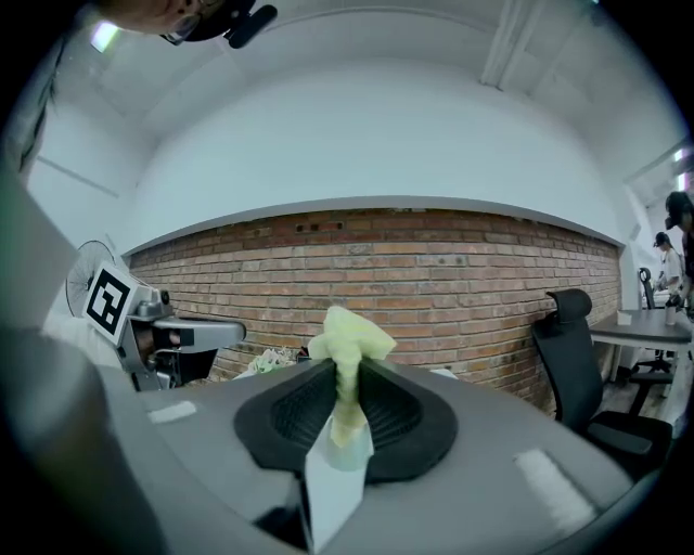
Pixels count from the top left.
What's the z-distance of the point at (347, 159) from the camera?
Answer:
0.623 m
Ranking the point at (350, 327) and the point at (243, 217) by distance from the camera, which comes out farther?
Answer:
The point at (243, 217)
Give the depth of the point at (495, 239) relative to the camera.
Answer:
0.643 m
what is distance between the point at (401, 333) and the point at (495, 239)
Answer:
0.663 m
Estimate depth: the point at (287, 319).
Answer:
0.720 m
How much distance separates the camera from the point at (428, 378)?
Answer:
0.076 m
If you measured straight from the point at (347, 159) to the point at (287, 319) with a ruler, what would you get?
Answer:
0.760 m
